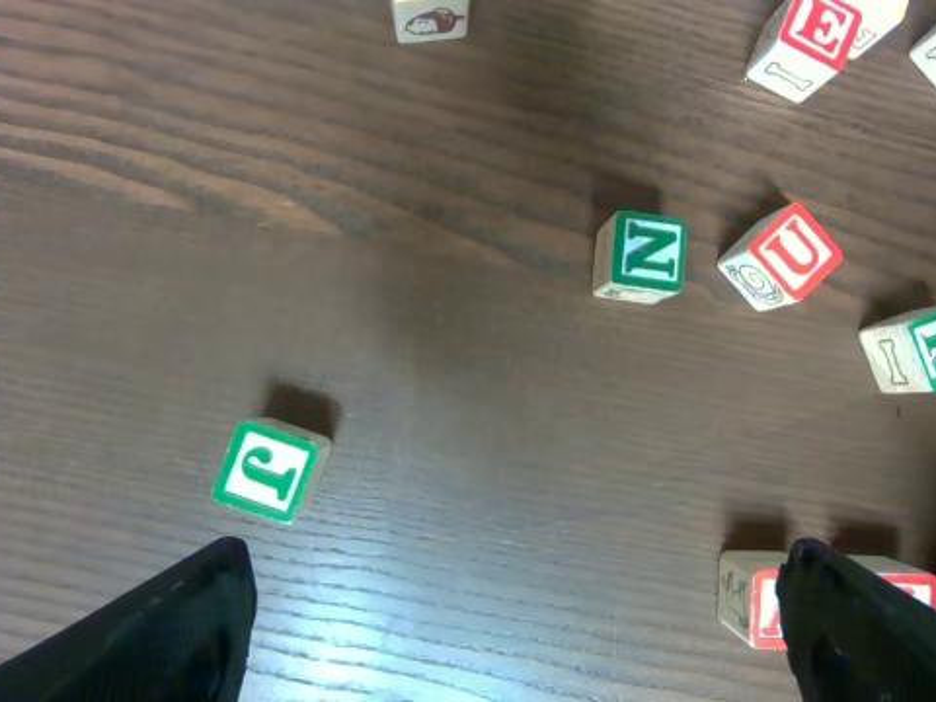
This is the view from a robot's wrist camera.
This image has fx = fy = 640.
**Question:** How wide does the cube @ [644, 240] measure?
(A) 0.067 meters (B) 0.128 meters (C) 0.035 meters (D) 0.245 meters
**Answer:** C

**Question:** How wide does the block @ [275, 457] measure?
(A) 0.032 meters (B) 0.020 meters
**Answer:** A

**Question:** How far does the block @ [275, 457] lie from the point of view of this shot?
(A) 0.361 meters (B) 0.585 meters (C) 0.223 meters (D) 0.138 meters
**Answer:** C

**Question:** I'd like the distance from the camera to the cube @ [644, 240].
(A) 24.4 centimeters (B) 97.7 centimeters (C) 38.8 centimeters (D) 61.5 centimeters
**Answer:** A

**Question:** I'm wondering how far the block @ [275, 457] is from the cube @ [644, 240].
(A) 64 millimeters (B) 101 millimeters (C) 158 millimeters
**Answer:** C

